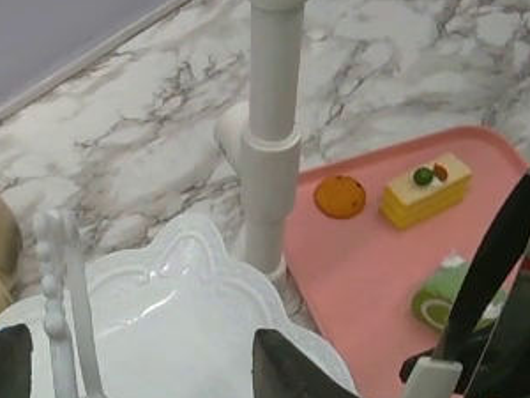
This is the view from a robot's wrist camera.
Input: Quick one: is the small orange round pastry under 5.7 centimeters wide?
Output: Yes
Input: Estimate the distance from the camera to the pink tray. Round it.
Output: 52 centimeters
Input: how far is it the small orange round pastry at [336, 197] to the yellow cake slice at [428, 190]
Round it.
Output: 7 centimeters
